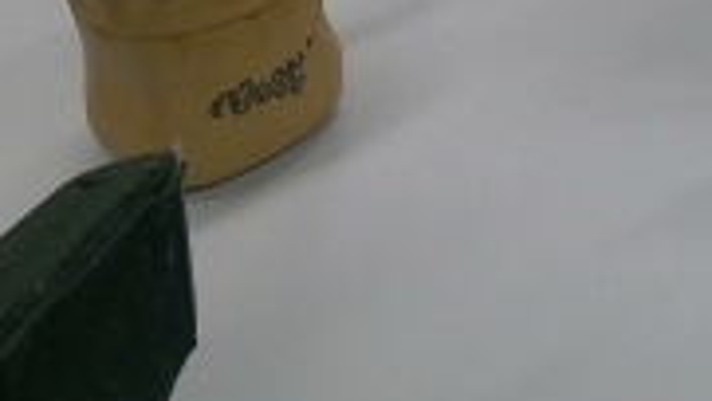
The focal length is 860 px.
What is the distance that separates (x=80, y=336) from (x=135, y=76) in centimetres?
19.0

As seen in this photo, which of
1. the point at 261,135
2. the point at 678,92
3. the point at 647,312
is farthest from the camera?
the point at 678,92

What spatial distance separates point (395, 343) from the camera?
9.28 inches

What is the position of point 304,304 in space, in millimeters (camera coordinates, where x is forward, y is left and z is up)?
(249, 14, -29)

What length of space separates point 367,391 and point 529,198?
8.4 centimetres

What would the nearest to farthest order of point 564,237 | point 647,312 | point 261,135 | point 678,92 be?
1. point 647,312
2. point 564,237
3. point 261,135
4. point 678,92

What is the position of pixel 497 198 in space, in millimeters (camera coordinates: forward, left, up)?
(271, -46, 1)

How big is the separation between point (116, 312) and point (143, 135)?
0.193 meters

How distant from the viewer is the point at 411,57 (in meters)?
0.328

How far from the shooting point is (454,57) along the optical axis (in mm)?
325

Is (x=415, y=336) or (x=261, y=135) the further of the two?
(x=261, y=135)

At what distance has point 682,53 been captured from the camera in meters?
0.314

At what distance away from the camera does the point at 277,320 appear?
0.246m

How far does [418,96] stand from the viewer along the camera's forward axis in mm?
311

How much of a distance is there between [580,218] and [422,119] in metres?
0.070

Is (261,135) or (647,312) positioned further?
(261,135)

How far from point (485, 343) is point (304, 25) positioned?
0.367 ft

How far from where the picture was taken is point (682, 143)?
0.280 m

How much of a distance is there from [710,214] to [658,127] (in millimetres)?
42

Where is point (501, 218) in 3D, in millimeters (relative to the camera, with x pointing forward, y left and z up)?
(264, -46, -5)

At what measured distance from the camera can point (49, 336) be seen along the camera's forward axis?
7.1 centimetres

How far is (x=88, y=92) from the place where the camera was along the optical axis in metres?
0.281
